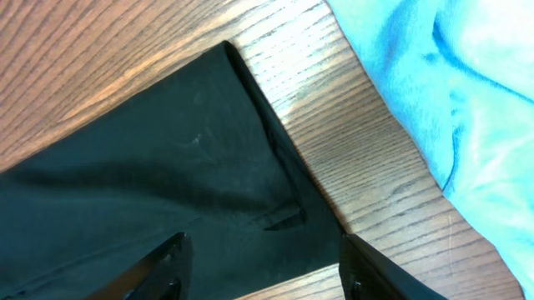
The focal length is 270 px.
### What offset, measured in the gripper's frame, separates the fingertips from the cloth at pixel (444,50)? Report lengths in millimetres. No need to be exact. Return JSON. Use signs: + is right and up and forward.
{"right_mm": 96, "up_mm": 60, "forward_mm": 82}

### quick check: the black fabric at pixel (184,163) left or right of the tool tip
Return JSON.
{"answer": "left"}

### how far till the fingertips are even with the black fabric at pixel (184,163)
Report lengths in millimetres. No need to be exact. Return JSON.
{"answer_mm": 123}

